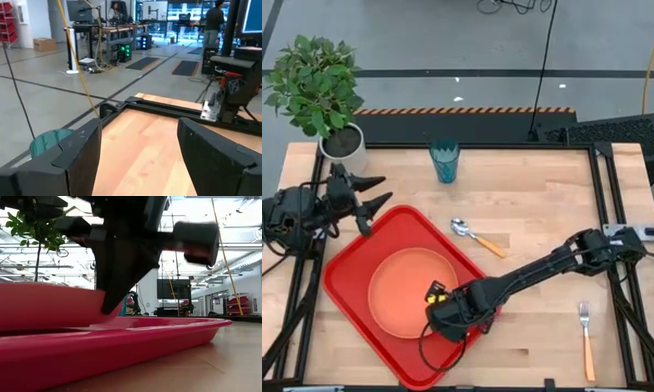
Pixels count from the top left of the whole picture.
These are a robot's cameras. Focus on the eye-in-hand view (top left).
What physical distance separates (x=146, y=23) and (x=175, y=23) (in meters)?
0.864

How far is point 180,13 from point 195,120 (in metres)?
6.113

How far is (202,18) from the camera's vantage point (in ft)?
19.556

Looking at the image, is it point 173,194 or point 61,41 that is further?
point 61,41

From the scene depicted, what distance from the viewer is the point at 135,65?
5.201m

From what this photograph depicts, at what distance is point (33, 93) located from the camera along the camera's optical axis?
331.4cm

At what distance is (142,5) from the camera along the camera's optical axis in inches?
243.63

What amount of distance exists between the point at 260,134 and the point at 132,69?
4.266 metres

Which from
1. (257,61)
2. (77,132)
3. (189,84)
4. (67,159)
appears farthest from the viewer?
(189,84)

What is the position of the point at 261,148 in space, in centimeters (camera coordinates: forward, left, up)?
(60.7, -37.6, -14.4)

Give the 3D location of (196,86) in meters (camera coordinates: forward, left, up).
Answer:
(3.798, -1.197, 0.215)

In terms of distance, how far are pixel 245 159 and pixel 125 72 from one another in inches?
178.31

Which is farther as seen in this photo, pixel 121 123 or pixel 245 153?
pixel 121 123

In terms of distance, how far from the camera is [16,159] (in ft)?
5.928

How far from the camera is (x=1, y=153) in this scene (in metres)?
1.866

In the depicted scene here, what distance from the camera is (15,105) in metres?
2.856

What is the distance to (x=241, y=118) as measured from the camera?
718 mm
